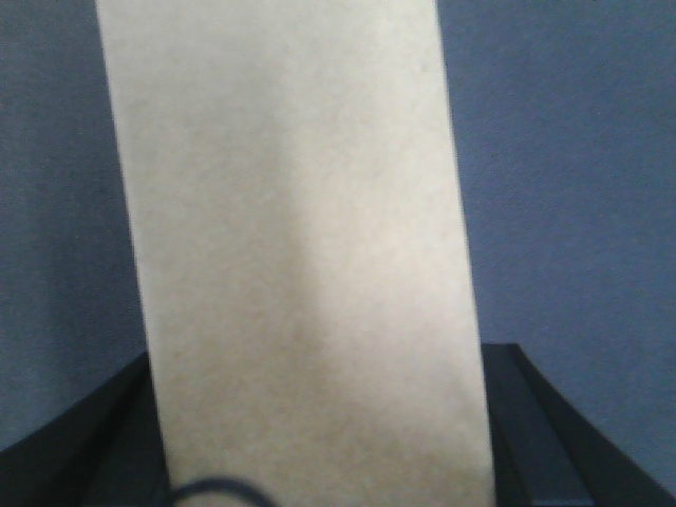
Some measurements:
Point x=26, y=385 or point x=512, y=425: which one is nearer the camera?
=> Point x=512, y=425.
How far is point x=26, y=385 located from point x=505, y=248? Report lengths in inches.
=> About 10.9 inches.
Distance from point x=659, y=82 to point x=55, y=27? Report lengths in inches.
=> About 14.5 inches.
